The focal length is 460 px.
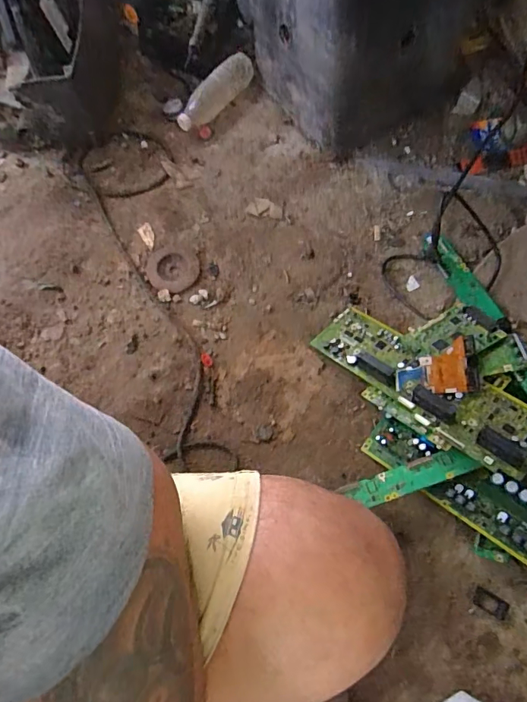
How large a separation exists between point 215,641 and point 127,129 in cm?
97.3

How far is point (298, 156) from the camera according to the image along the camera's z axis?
3.091 feet

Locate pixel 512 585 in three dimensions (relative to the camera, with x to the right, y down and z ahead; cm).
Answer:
(35.7, 33.7, 61.9)

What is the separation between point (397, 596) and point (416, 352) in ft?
1.75

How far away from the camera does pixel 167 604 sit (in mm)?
174

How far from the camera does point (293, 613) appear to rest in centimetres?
20.1

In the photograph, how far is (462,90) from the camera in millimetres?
986

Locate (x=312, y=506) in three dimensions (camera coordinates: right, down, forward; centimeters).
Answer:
(2.7, 8.4, 23.8)

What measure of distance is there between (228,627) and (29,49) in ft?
3.14

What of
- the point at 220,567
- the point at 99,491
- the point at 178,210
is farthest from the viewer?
the point at 178,210

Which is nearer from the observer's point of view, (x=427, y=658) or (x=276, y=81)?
(x=427, y=658)

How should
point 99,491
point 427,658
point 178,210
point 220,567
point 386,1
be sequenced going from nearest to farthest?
point 99,491 < point 220,567 < point 427,658 < point 386,1 < point 178,210

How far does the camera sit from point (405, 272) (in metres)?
0.84

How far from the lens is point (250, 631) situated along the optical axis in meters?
0.20

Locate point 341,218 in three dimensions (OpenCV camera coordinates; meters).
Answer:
(0.147, -0.243, 0.874)

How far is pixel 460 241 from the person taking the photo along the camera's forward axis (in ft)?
2.82

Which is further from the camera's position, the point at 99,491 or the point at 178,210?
the point at 178,210

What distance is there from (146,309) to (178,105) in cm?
45.2

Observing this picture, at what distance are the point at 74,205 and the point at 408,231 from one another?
24.83 inches

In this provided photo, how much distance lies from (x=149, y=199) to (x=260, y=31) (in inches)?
15.17

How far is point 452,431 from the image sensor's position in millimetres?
626

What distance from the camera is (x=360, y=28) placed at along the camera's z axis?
0.71m

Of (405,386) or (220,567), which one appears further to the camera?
(405,386)
